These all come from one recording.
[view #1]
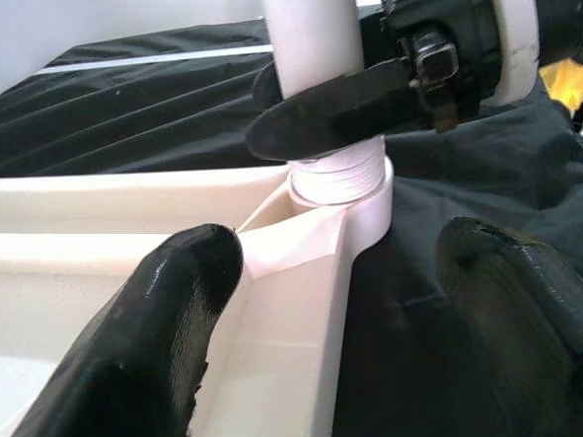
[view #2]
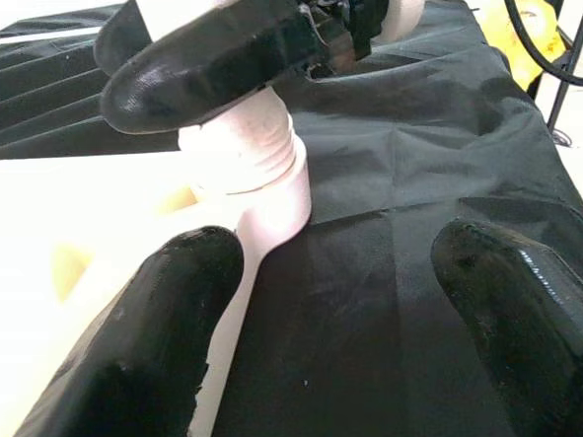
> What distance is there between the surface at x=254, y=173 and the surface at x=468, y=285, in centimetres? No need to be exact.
approximately 14 centimetres
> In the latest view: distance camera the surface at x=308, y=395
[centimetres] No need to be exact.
approximately 18 centimetres
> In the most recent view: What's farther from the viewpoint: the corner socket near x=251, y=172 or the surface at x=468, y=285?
the corner socket near x=251, y=172
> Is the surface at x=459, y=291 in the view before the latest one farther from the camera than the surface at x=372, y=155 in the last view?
no
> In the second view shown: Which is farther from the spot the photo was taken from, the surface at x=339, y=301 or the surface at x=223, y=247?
the surface at x=339, y=301
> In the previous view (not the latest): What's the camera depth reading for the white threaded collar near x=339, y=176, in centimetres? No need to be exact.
approximately 21 centimetres
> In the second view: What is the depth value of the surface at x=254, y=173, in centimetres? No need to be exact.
approximately 20 centimetres
